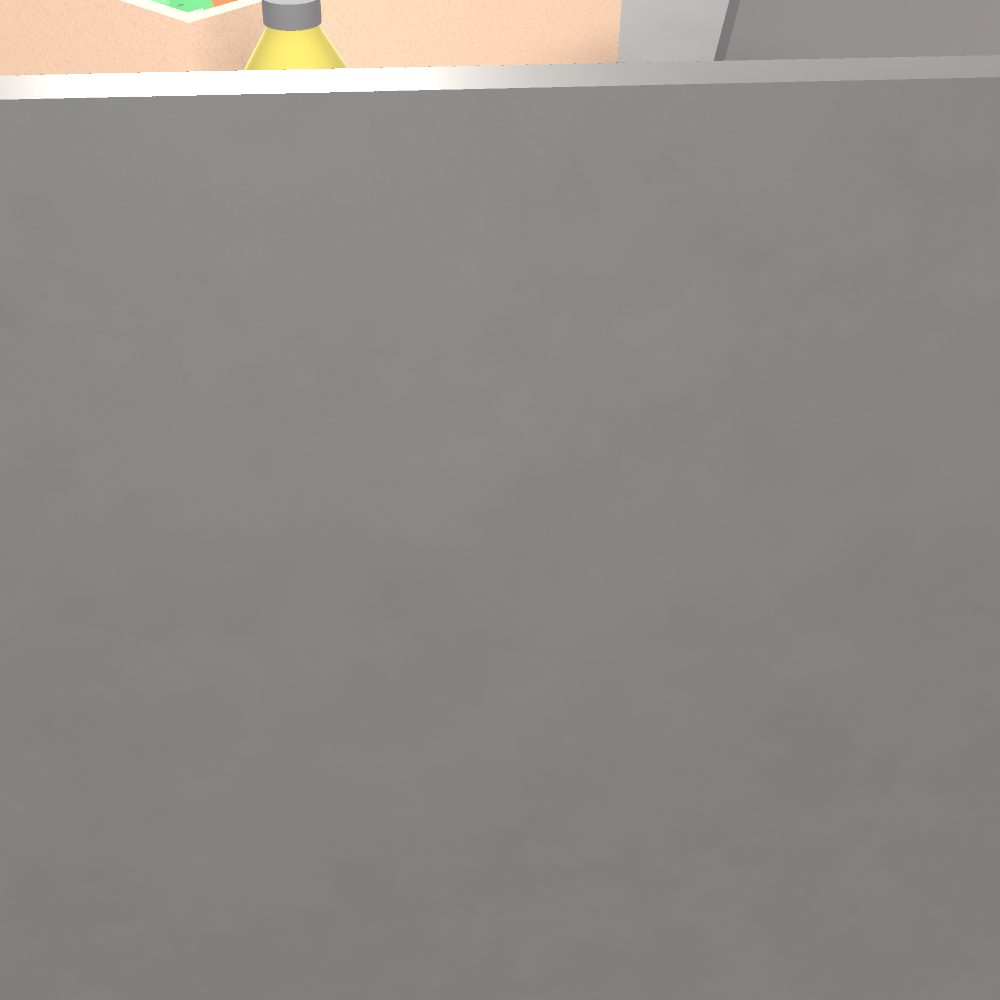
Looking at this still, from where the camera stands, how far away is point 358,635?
51.6cm

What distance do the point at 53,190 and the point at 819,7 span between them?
648mm

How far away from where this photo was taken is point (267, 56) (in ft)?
2.23

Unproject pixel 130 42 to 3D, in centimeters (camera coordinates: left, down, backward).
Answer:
(20.3, -25.2, -72.7)

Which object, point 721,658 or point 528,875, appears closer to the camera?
point 721,658

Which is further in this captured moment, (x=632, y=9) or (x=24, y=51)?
(x=632, y=9)

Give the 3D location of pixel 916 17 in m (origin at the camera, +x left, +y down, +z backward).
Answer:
(-0.267, -0.309, -0.846)

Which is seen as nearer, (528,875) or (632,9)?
(528,875)

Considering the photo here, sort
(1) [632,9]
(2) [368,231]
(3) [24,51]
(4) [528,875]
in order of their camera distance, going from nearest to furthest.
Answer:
1. (2) [368,231]
2. (4) [528,875]
3. (3) [24,51]
4. (1) [632,9]

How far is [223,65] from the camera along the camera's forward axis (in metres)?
0.72

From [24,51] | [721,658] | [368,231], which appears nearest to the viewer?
[368,231]

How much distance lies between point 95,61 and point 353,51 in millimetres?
149

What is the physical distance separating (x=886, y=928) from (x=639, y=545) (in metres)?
0.31

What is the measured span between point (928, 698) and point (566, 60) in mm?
573

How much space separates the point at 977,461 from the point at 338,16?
0.47 m

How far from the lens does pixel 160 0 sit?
0.90m

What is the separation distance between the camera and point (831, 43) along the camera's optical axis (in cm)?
88.6

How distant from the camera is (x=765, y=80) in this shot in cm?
40.2

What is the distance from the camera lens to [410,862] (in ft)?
1.98

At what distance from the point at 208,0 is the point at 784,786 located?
26.28 inches

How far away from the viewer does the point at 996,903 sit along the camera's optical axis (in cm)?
68.1

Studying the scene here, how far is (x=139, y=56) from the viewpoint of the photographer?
2.387 ft

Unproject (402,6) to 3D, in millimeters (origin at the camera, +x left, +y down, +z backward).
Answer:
(59, -301, -805)
